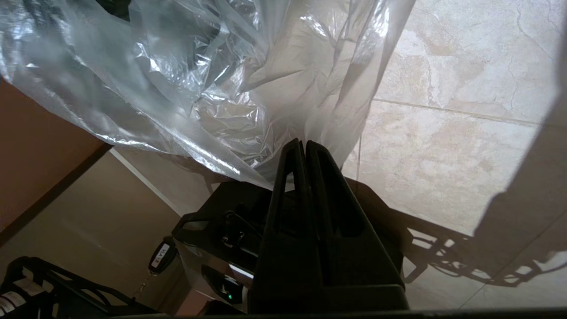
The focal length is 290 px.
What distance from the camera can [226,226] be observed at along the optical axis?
470 millimetres

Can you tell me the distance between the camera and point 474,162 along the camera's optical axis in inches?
16.52

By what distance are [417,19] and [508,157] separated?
0.234m

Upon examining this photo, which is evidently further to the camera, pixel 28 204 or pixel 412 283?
pixel 412 283

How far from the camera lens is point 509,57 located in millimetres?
304

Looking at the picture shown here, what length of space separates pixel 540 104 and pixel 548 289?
456 millimetres

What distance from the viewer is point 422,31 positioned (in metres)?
0.323

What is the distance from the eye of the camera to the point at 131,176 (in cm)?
110.4

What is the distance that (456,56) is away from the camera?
12.81 inches

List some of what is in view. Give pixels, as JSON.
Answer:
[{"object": "new bag", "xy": [248, 102]}]

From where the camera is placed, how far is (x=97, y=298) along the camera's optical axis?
1.559 feet

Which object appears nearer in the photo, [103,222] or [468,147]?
[468,147]

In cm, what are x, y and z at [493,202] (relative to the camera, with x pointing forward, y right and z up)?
(45.8, 34.0, -6.8)

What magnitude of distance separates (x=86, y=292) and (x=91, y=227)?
0.602 m

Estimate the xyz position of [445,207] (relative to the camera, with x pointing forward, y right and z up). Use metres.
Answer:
(0.516, 0.295, -0.085)

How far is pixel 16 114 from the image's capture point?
1.830 feet

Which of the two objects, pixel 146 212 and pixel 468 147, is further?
pixel 146 212

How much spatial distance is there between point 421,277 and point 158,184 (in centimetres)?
95.4
